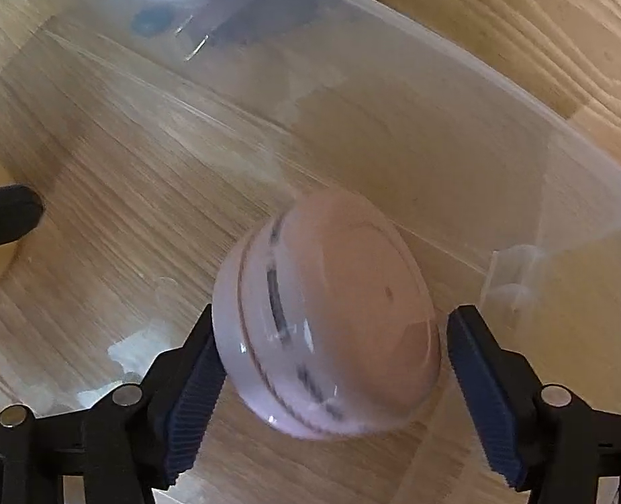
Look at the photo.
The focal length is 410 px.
Estimate depth: the banded lid at pixel x=332, y=317. -> approx. 8.2 cm
Looking at this photo, is point x=354, y=368 farther from the camera than point x=195, y=141? True or false? -> false
Check whether the distance from the camera to point x=395, y=212 exceeds 12 cm. True or false? -> true
What's the depth to point x=311, y=277? -> approx. 8.3 cm
Is point x=331, y=350 further back in the scene than point x=121, y=194? True or false? -> false
camera to point x=80, y=178 distance pls -> approx. 13.7 cm
